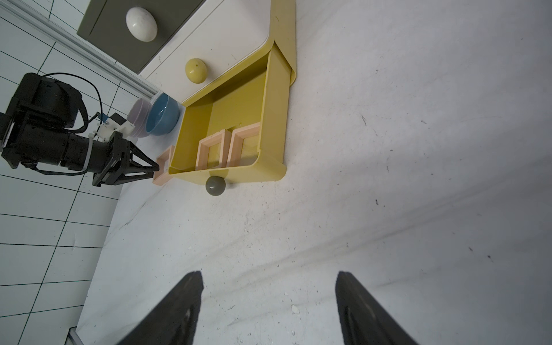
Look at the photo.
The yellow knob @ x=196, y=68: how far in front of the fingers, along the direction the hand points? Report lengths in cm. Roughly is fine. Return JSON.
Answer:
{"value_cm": 22}
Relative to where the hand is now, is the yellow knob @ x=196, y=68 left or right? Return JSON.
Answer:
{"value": "left"}
